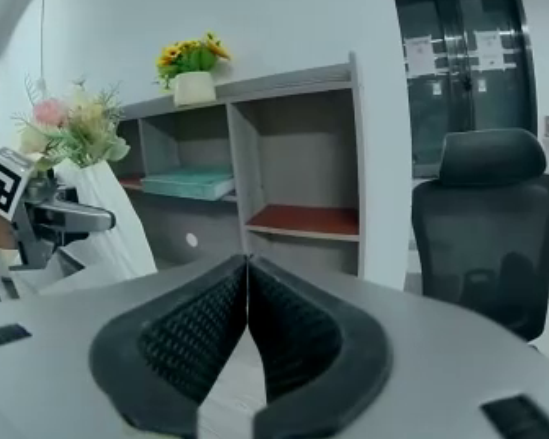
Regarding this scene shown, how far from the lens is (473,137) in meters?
0.635

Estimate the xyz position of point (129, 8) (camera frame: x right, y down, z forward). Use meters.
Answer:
(-0.513, -0.705, 0.566)

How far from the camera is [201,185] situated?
1.666 feet

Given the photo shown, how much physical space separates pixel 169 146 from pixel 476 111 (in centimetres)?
328.6

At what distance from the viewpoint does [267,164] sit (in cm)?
58.2

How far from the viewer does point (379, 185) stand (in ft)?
1.657

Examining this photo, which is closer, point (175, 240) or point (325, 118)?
point (325, 118)

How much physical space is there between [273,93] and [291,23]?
205 mm

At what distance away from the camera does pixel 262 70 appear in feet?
1.625

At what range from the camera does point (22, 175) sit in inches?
7.89

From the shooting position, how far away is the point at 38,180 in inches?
9.33

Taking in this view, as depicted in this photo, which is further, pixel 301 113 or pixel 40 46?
pixel 40 46

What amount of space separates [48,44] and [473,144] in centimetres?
213.1

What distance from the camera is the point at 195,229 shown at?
785 millimetres

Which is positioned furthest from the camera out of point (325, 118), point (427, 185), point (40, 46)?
point (40, 46)

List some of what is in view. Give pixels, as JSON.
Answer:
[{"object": "held flowers", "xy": [67, 126]}]

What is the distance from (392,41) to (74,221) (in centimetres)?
59.9

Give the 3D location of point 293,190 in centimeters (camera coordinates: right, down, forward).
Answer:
(4.5, -6.8, 58.9)
